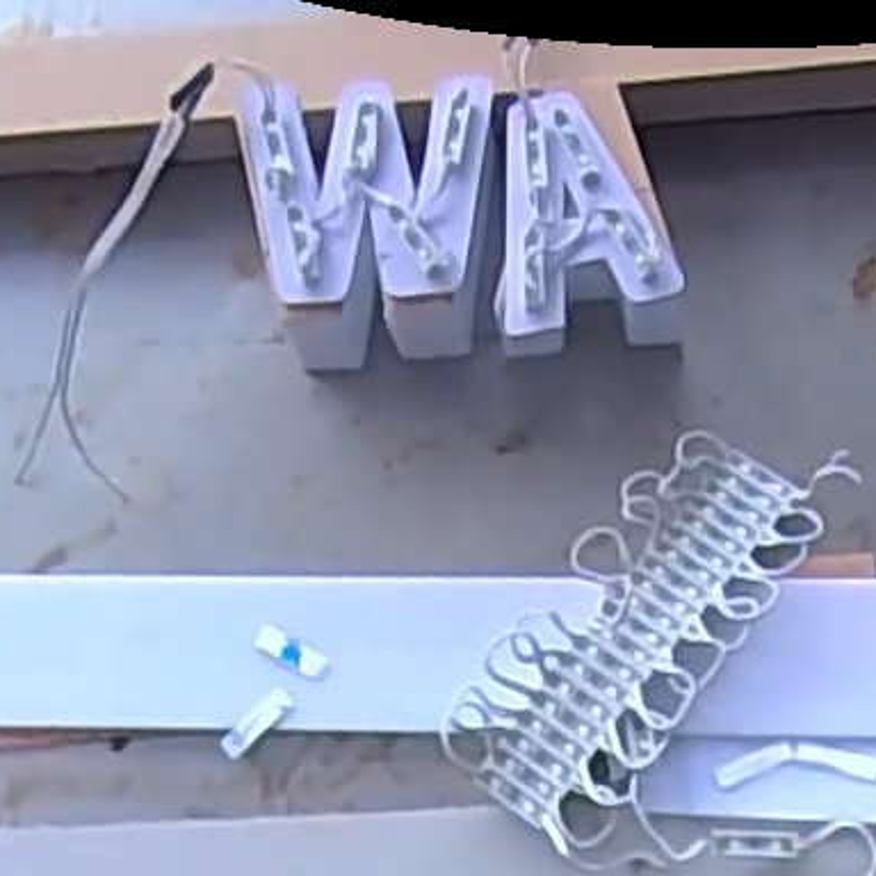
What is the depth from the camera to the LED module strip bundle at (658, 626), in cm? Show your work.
Edges: (687, 430), (687, 862)
Physical span across the view ≈ 13.4 cm
Span in pixels = 862 − 430 = 432 px
Focal length ≈ 1620 px
Distance = focal length × physical span / span in pixels = 1620 × 13.4 / 432 = 50.2 cm
